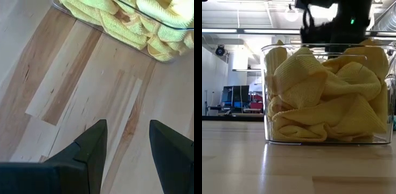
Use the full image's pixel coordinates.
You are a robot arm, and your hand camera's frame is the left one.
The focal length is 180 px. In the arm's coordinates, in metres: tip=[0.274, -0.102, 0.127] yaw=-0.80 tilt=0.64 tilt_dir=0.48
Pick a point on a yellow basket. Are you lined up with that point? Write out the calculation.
Yellow basket: pixel (167, 54)
Spot straight below the gripper: (101, 138)
Error right in the image ≈ 0.088 m
Error up in the image ≈ 0.117 m
Image right, in the arm's axes = (cos(yaw), sin(yaw)) = (cos(-0.80), sin(-0.80)) = (0.697, -0.717)
Image up, in the arm's axes = (-sin(yaw), cos(yaw)) = (0.717, 0.697)
Move = error right · image right + error up · image up = 0.088 · (0.697, -0.717) + 0.117 · (0.717, 0.697) = (0.145, 0.018) m
Goal = tip + move = (0.274, -0.102) + (0.145, 0.018) = (0.419, -0.084) m
Length of the move = √(0.145² + 0.018²) = 0.146 m
Lined up (within 0.02 m)? 0.146 ≥ 0.02, so no
